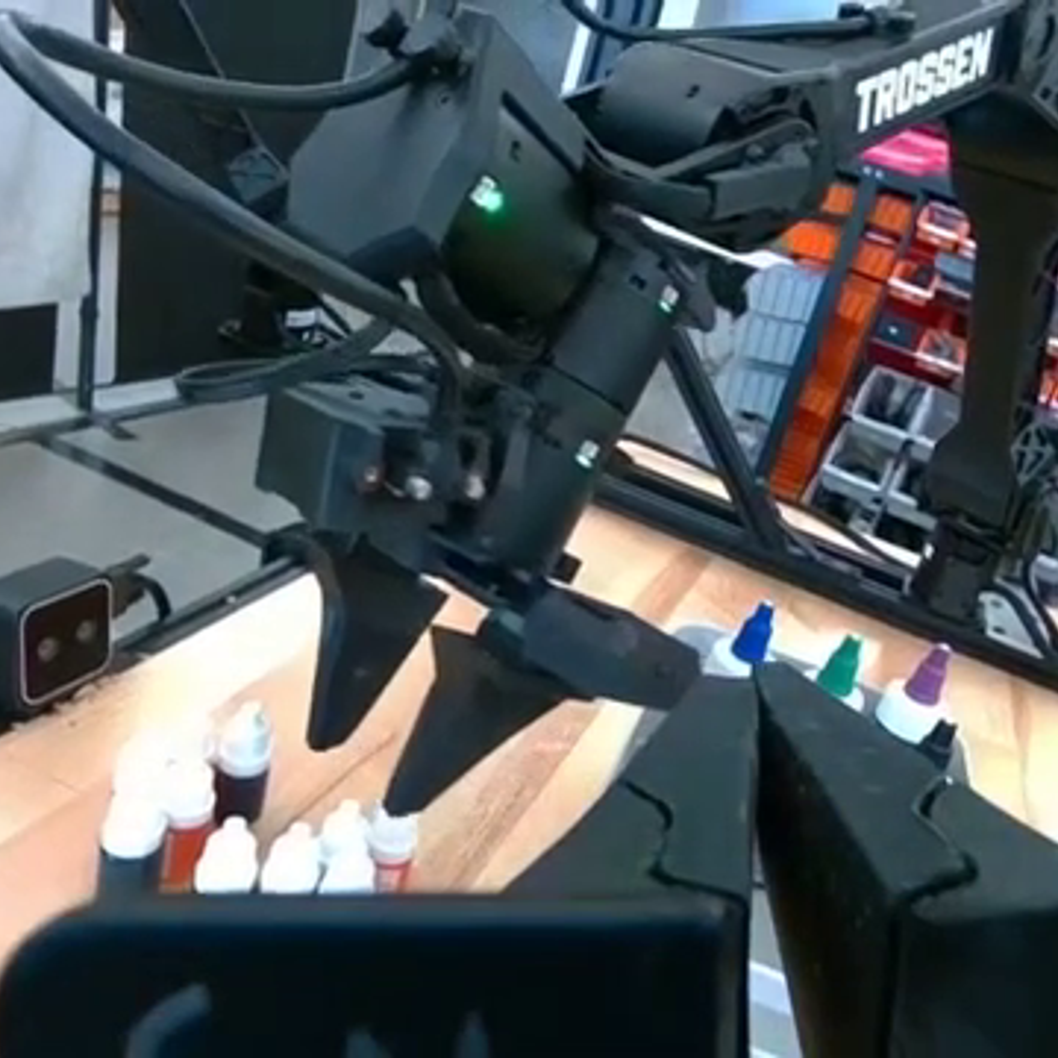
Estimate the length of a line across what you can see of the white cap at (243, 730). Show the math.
Physical size ≈ 2.7 cm
Edge pixels: (243, 703), (243, 777)
Size in the image = 777 − 703 = 74 px
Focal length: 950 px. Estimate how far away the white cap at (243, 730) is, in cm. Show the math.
Distance from the camera = focal length × physical size / size in the image = 950 × 2.7 / 74 = 34.7 cm
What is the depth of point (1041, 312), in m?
0.56
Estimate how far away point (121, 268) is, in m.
2.49
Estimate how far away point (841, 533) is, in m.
0.83
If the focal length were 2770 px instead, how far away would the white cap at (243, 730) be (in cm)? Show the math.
Distance from the camera = focal length × physical size / size in the image = 2770 × 2.7 / 74 = 101.1 cm
